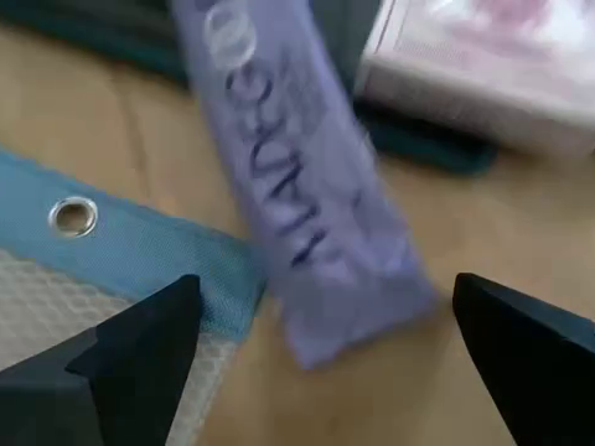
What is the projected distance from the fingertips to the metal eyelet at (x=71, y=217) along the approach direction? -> ~1 centimetre
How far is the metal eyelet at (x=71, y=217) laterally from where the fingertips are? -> 7 centimetres left
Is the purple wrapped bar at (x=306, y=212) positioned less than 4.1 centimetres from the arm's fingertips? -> yes
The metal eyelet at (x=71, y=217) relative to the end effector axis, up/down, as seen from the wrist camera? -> 2 centimetres up
